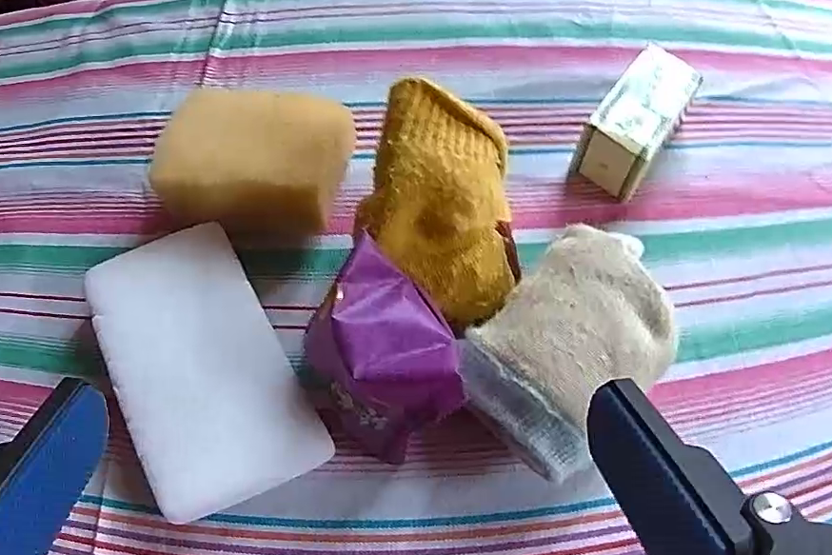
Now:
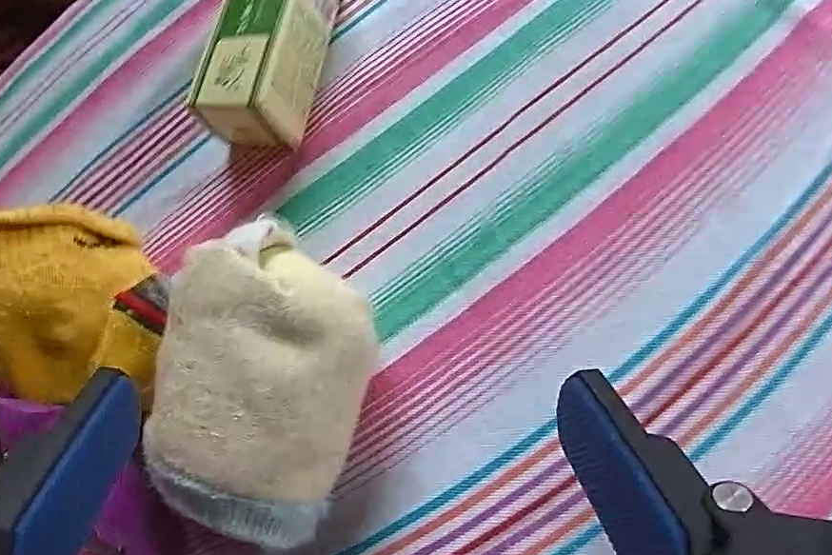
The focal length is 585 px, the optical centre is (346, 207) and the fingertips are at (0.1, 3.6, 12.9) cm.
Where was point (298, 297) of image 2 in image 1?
[665, 303]
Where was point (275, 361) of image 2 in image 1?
[639, 334]
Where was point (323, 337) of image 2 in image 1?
[666, 338]
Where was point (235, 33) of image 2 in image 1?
[636, 100]
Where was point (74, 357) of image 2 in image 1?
[446, 246]
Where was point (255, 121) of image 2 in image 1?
[626, 169]
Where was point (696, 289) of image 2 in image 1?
[823, 438]
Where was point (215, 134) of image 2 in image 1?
[574, 154]
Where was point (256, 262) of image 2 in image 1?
[637, 264]
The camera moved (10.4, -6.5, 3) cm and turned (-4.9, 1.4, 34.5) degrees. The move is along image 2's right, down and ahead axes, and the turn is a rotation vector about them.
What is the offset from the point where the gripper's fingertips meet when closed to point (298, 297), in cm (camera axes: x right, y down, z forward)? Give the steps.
In image 1: (665, 303)
Lens distortion: too large to triangulate
Estimated depth: about 13.8 cm
Right of the camera = (x - centre x) * depth / focal length = (298 - 346) * 13.8 / 585 = -1.1 cm
Down from the camera = (y - centre y) * depth / focal length = (297 - 207) * 13.8 / 585 = 2.1 cm
From the fingertips = (right, down, depth) - fingertips = (-1.1, 2.1, 13.8) - (0.1, 3.6, 12.9) = (-1.2, -1.5, 0.9) cm
Between the fingers? maybe
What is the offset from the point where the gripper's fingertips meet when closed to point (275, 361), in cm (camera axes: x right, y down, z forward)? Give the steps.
In image 1: (639, 334)
Lens distortion: too large to triangulate
Estimated depth: about 13.2 cm
Right of the camera = (x - centre x) * depth / focal length = (275 - 346) * 13.2 / 585 = -1.6 cm
Down from the camera = (y - centre y) * depth / focal length = (361 - 207) * 13.2 / 585 = 3.5 cm
From the fingertips = (right, down, depth) - fingertips = (-1.6, 3.5, 13.2) - (0.1, 3.6, 12.9) = (-1.7, -0.1, 0.3) cm
Between the fingers? yes
